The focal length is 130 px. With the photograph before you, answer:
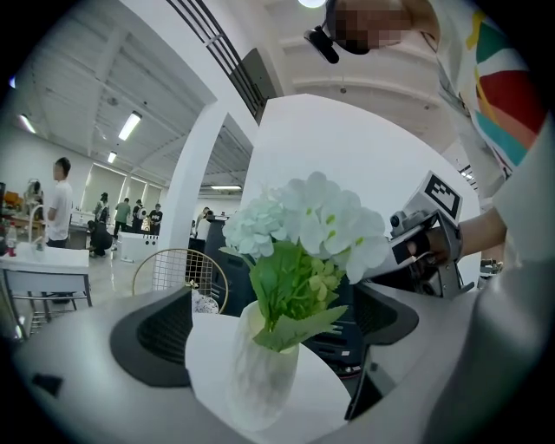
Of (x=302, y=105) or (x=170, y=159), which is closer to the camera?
(x=302, y=105)

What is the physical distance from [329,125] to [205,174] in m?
3.934

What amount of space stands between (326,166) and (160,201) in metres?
6.427

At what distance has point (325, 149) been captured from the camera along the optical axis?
1685 mm

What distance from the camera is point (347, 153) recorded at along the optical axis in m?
1.602

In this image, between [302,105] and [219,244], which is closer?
[219,244]

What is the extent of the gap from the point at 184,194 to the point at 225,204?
167.52 inches

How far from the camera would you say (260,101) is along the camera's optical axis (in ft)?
7.049

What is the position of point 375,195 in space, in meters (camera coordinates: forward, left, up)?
(1.458, -1.286, 0.370)

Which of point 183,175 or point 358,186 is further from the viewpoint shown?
point 358,186

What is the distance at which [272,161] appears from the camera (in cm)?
188.2

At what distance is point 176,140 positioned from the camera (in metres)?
2.135

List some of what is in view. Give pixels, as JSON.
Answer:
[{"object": "white flowers", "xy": [306, 225]}, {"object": "frosted white vase", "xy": [257, 375]}]

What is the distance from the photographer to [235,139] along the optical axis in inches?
72.41

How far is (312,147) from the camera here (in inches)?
68.43

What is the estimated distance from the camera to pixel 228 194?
5068 mm

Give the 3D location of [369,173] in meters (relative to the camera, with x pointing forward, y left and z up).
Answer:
(1.503, -1.258, 0.692)

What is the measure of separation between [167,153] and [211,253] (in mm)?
3345
